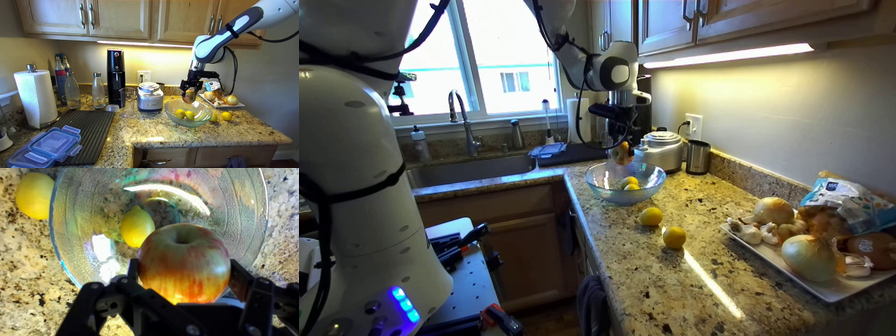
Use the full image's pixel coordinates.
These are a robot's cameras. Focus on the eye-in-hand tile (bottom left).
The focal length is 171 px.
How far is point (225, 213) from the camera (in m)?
0.29
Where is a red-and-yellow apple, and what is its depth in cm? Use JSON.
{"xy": [184, 266], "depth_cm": 12.4}
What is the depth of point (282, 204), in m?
0.34
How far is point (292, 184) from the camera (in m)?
0.32
